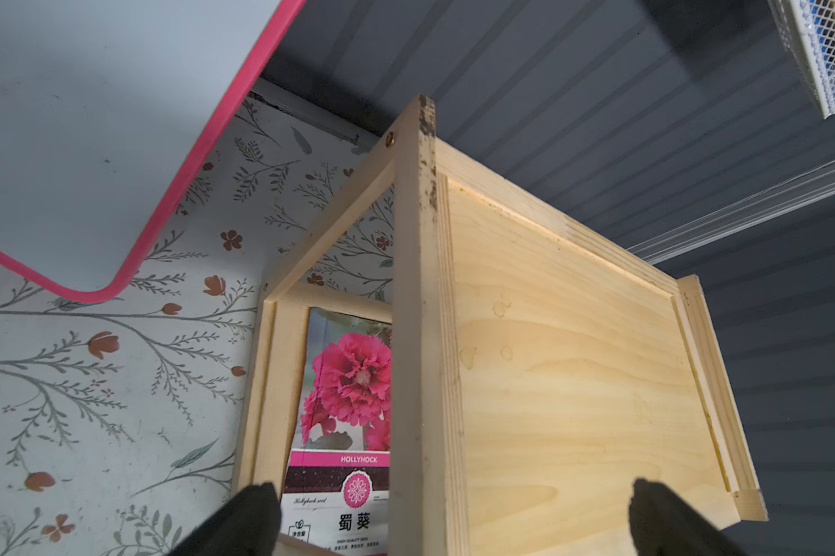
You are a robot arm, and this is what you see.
- from the fingertips, is the pink-framed whiteboard at pixel (88, 64) under 14 cm away
- No.
